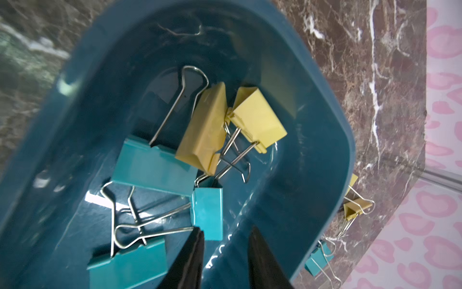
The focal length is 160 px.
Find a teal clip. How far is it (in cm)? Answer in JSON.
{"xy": [148, 167], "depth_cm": 10.0}
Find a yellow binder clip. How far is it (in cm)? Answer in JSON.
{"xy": [251, 114], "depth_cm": 11.3}
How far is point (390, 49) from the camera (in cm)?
20.4
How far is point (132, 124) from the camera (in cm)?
10.0
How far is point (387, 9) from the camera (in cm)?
18.0
